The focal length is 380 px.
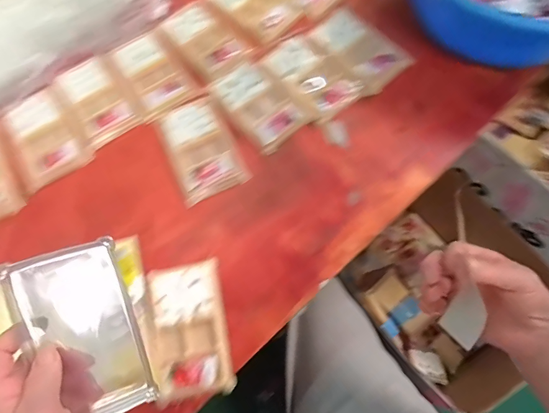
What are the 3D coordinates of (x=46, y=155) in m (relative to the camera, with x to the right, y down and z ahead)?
(-0.298, -0.067, 0.491)

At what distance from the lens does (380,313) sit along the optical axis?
811 millimetres

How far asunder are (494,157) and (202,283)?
0.510 metres

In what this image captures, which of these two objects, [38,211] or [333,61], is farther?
[333,61]

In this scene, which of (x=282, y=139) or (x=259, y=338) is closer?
(x=259, y=338)

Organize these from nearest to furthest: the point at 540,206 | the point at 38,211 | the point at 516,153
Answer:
1. the point at 38,211
2. the point at 540,206
3. the point at 516,153

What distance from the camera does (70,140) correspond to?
49.8 cm

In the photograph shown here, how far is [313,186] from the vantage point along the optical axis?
476 mm

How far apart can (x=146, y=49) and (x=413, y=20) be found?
384mm

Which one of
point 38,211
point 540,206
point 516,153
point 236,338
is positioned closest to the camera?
point 236,338

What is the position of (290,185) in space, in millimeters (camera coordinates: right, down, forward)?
(21, -26, 477)

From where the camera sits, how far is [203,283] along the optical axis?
0.425 meters

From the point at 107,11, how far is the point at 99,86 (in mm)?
121

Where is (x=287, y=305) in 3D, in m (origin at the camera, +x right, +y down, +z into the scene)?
(0.015, 0.110, 0.420)

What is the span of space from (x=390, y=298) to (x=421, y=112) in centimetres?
49.9

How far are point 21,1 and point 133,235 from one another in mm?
397

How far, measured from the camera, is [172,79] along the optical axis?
0.524 meters

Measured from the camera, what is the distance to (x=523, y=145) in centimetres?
73.9

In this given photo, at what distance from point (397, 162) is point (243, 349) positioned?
0.288 metres

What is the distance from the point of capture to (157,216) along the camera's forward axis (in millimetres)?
462

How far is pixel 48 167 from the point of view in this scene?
486 mm

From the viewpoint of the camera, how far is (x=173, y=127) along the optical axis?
19.59 inches

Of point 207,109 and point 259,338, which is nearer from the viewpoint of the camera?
point 259,338
